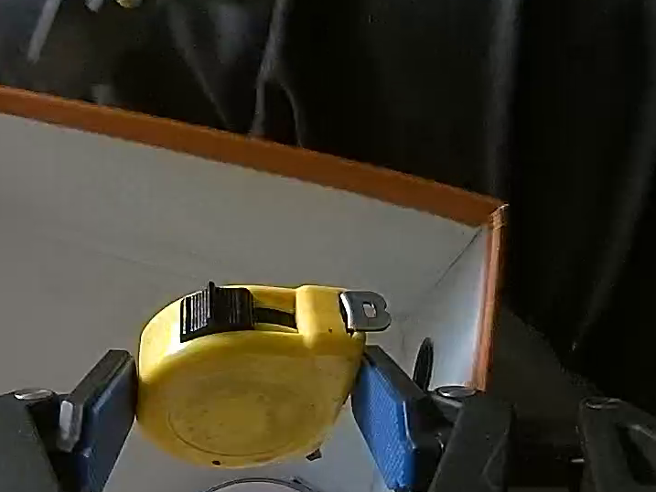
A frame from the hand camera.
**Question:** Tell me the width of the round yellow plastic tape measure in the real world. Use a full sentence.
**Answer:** The round yellow plastic tape measure is roughly 1.6 in across.

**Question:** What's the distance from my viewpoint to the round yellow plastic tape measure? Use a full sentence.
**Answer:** Relative to the camera, the round yellow plastic tape measure sits at a depth of 4.6 in.

